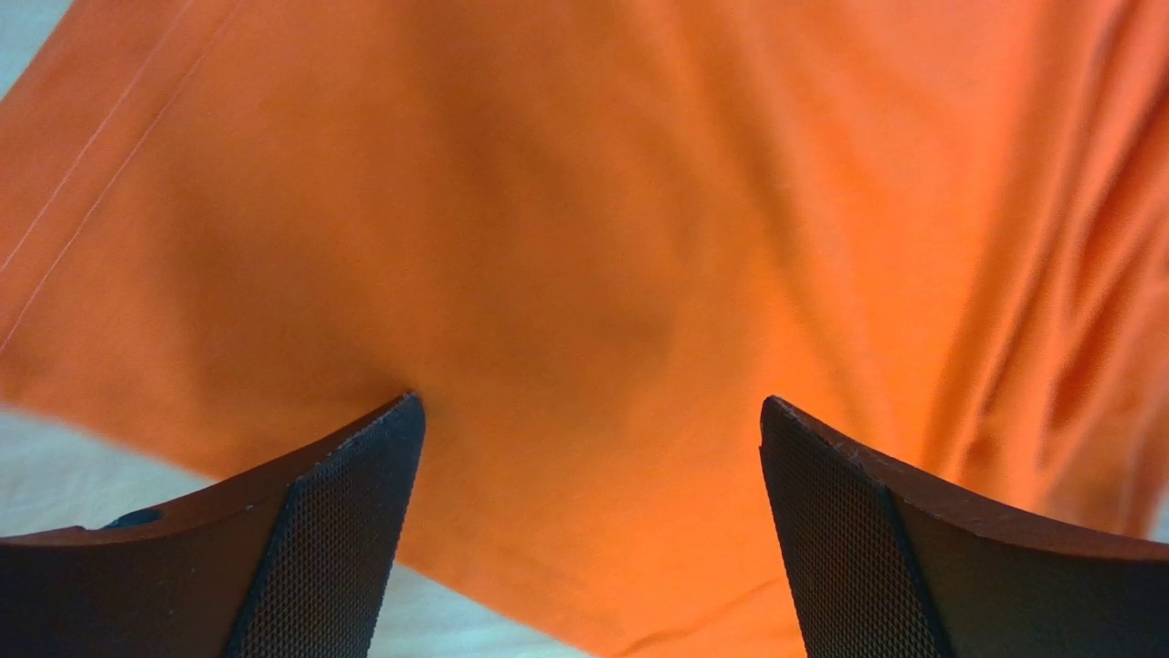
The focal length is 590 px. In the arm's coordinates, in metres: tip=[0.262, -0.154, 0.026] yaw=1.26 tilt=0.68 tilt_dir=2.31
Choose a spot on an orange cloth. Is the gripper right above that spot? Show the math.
Orange cloth: at (577, 274)
Where the gripper would land: (563, 382)
Error right in the picture ≈ 0.004 m
Error up in the picture ≈ 0.031 m
Picture right, in the arm's axes = (cos(yaw), sin(yaw)) = (cos(1.26), sin(1.26)) = (0.306, 0.952)
Picture up, in the arm's axes = (-sin(yaw), cos(yaw)) = (-0.952, 0.306)
Move = error right × picture right + error up × picture up = 0.004 × (0.306, 0.952) + 0.031 × (-0.952, 0.306) = (-0.028, 0.013) m
New position = tip + move = (0.262, -0.154) + (-0.028, 0.013) = (0.234, -0.141) m
Distance to move = √((-0.028)² + 0.013²) = 0.031 m
Lined up (within 0.02 m)? 0.031 ≥ 0.02, so no
